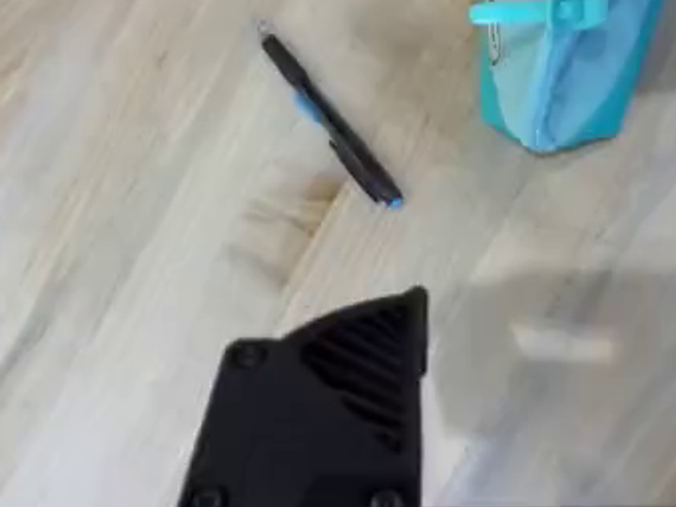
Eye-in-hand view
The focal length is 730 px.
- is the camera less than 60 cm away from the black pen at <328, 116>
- Yes.
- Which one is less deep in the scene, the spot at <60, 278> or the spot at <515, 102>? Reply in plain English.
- The spot at <515, 102> is nearer the lens.
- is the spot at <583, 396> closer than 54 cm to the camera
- Yes.
